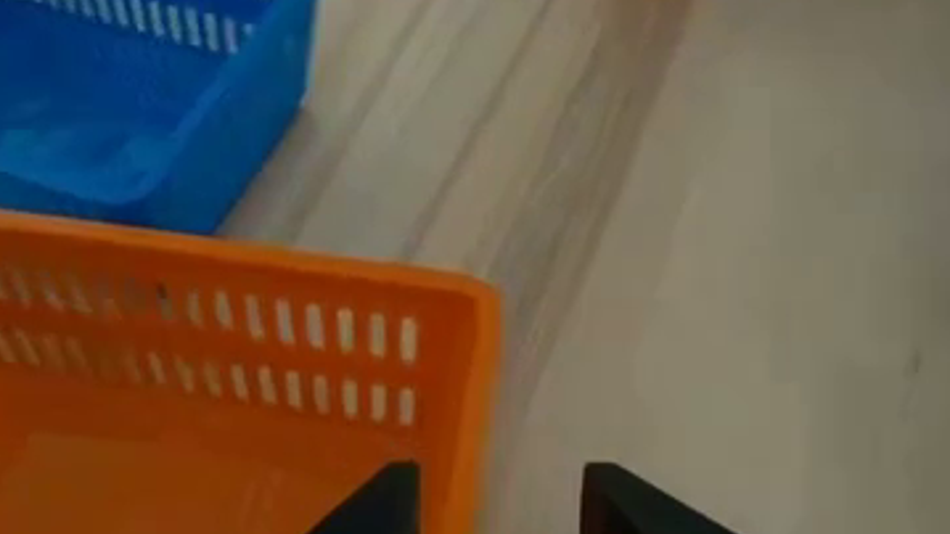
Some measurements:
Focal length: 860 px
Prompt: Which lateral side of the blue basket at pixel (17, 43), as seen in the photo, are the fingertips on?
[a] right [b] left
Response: a

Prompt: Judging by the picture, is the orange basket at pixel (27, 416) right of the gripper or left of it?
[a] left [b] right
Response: a

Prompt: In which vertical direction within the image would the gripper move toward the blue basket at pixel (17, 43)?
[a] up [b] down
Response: a

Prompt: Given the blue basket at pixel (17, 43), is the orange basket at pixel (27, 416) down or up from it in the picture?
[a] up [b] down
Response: b

